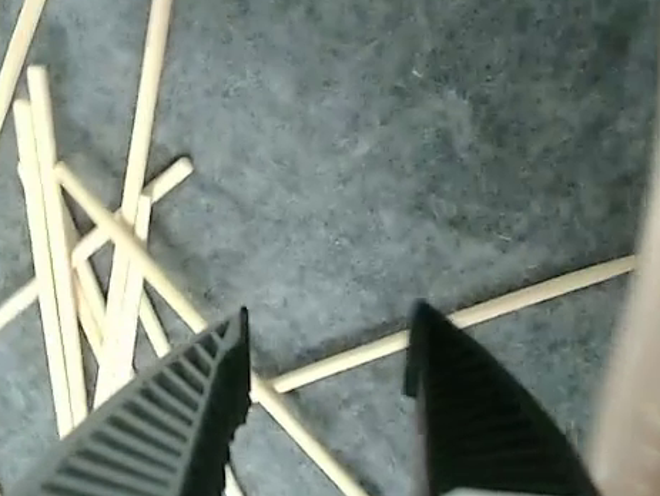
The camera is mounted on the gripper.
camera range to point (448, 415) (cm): 9.9
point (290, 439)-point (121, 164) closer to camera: point (121, 164)
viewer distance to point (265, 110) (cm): 20.4
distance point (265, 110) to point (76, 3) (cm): 6.6
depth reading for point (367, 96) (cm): 20.2
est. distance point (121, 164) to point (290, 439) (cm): 12.0
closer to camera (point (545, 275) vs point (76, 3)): point (76, 3)
